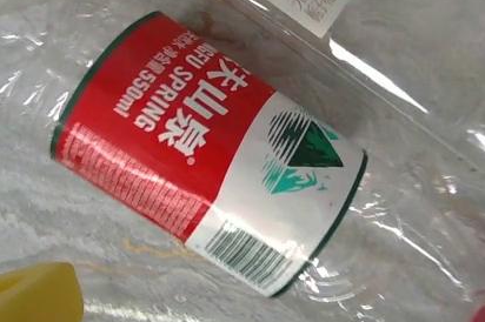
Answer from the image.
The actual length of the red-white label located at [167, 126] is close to 91 millimetres.
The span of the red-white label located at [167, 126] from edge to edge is 60 millimetres.
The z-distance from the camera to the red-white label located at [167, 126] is 143 millimetres.
